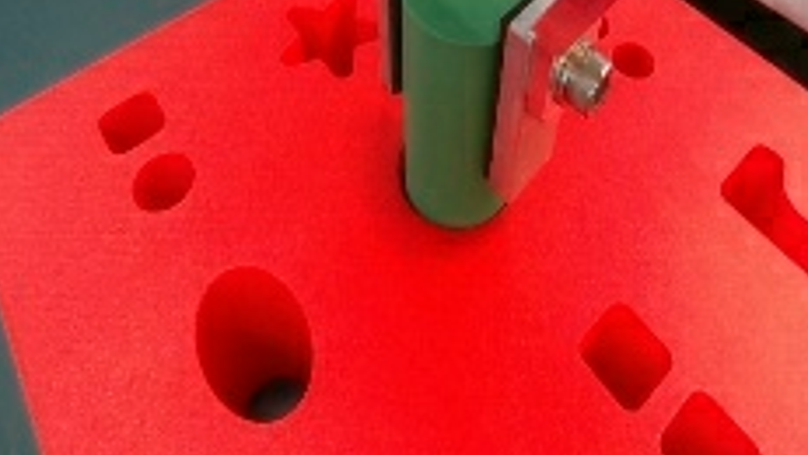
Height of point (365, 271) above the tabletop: 4.8 centimetres.
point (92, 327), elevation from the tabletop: 4.9 centimetres.
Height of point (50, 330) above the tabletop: 4.9 centimetres.
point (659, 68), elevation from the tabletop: 4.8 centimetres.
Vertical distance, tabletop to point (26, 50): 0.0 centimetres.
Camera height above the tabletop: 17.1 centimetres.
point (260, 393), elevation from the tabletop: 0.0 centimetres.
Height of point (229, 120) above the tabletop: 4.9 centimetres.
